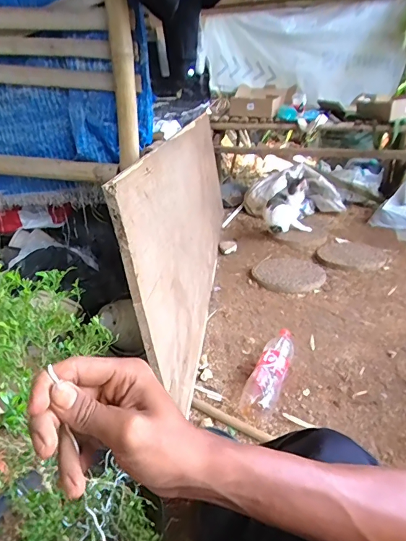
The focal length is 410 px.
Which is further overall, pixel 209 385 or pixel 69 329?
pixel 209 385

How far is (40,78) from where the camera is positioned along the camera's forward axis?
122.3 cm

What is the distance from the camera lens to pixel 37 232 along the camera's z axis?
1614 millimetres

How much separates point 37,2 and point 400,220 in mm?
1964

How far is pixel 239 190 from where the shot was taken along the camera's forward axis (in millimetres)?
2880

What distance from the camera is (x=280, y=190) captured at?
2217 mm

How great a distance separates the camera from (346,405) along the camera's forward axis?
3.518ft

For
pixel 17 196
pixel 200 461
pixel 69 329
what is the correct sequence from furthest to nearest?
pixel 17 196, pixel 69 329, pixel 200 461

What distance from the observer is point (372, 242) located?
83.59 inches

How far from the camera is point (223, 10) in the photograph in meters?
2.313

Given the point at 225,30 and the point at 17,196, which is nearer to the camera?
the point at 17,196

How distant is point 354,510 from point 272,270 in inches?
55.69

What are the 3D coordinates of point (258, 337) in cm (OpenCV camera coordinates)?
(18.2, 21.9, 133.9)

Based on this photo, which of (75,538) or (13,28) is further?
(13,28)

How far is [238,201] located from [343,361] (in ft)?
5.769

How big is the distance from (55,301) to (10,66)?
3.200 ft

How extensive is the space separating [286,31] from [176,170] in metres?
1.616

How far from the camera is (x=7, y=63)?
122.6cm

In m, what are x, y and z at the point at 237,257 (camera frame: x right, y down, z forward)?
(0.169, -0.061, 1.967)

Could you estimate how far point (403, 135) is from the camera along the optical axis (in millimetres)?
2289

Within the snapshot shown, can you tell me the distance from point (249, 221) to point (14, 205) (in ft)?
4.399

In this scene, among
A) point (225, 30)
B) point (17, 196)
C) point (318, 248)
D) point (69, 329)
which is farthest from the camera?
point (225, 30)

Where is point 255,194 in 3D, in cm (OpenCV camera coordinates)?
(31.9, -45.7, 245.4)
